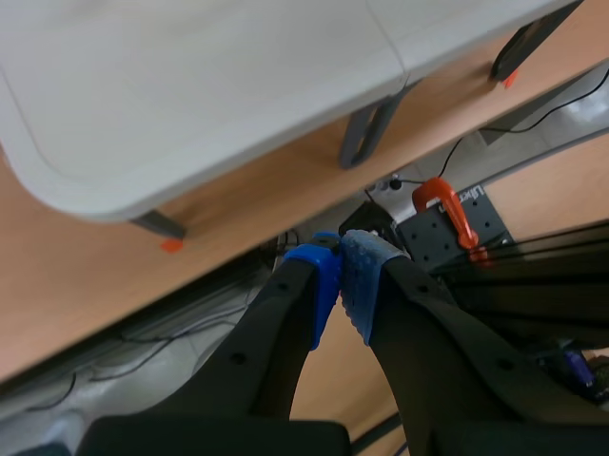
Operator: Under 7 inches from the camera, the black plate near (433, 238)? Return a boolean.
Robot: False
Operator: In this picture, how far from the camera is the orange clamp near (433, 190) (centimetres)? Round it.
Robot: 47
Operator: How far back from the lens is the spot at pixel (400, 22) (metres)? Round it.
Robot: 0.26
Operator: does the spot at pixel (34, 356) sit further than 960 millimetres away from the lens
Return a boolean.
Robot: False
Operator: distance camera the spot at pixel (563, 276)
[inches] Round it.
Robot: 9
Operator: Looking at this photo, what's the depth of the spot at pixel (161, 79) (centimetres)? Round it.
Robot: 25
